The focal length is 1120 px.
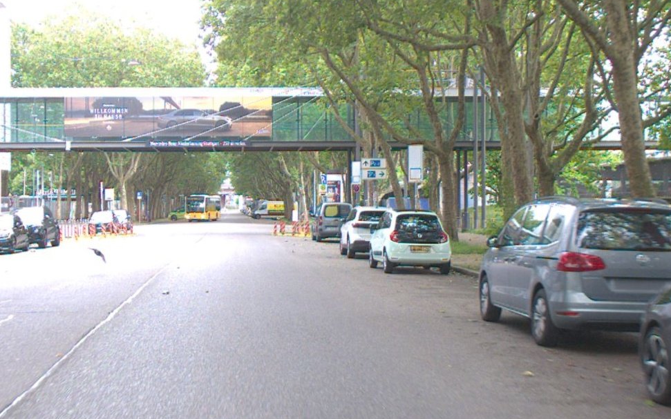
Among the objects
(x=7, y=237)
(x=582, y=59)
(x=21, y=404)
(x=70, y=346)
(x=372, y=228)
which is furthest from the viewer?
(x=582, y=59)

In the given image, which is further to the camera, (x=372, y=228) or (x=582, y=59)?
(x=582, y=59)

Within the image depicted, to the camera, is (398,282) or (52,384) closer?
(52,384)

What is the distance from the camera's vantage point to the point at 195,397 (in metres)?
8.99

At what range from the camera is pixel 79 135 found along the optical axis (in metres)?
63.5

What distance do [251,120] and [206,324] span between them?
50.3m

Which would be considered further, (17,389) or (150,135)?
(150,135)

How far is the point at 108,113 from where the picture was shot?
63.7 m

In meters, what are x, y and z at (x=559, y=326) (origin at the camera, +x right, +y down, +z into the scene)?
(2.58, 1.29, 13.05)

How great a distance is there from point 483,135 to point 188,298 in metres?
47.5

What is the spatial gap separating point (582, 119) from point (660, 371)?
172 feet

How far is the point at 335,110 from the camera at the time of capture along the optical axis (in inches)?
2276

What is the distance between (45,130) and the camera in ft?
208

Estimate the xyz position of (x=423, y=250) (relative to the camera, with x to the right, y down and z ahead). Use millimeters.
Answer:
(2157, 970, 27763)

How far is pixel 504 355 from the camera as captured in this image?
12124 mm

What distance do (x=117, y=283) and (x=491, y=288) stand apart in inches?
367

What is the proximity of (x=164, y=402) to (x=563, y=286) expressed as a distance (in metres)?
5.73

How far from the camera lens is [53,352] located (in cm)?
1184

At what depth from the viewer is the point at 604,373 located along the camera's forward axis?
1101 centimetres

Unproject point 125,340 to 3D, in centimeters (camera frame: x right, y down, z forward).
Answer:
(-242, 144, 1275)

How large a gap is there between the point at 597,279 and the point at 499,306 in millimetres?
3376

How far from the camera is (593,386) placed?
33.3ft

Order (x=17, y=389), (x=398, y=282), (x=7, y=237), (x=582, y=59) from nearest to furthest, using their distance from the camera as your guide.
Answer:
(x=17, y=389)
(x=398, y=282)
(x=7, y=237)
(x=582, y=59)
